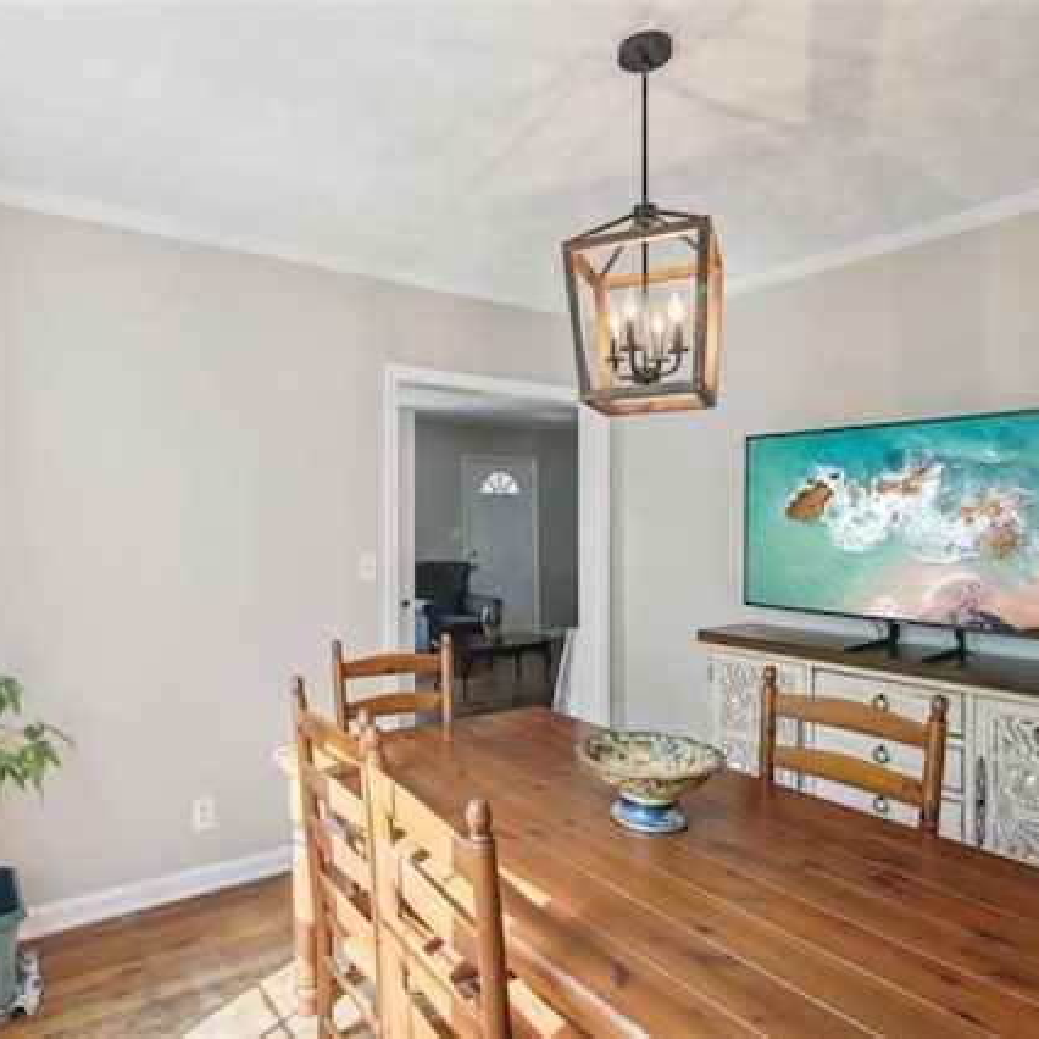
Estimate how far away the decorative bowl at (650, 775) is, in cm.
145.2
